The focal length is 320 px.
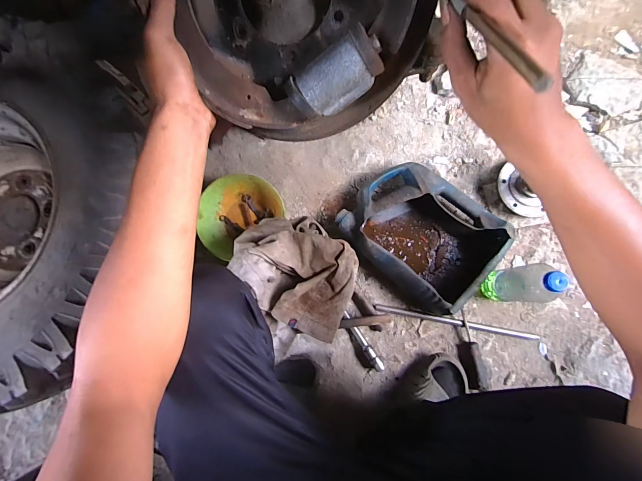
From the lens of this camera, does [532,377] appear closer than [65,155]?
No

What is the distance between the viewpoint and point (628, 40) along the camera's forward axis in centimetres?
77.0

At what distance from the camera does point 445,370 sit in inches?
24.93

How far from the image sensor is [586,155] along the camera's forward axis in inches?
10.43

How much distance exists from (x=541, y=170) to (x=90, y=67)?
0.693 metres

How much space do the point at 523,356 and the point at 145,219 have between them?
28.53 inches

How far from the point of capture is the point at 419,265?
28.26 inches

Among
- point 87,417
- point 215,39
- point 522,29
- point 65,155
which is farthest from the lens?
point 65,155

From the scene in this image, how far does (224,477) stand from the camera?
35.0 centimetres

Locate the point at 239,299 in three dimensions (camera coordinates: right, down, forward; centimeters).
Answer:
(-9.1, 6.7, 36.0)

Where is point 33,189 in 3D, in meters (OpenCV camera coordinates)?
(-0.655, -0.117, 0.732)

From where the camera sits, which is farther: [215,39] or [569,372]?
[569,372]

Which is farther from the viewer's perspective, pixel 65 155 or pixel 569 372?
pixel 569 372

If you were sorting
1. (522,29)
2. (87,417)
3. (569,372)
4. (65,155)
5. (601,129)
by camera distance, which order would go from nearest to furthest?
1. (522,29)
2. (87,417)
3. (65,155)
4. (569,372)
5. (601,129)

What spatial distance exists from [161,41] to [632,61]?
102.7cm

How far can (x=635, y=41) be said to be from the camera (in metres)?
0.766

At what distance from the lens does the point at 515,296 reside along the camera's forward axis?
0.583 metres

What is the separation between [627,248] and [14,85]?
2.949 feet

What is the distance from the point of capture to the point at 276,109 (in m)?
0.331

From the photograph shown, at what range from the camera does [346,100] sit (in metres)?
0.313

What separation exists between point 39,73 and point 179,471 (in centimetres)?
61.1

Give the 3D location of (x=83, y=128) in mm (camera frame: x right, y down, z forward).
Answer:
(-407, -192, 551)

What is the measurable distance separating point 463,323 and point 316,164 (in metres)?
0.485
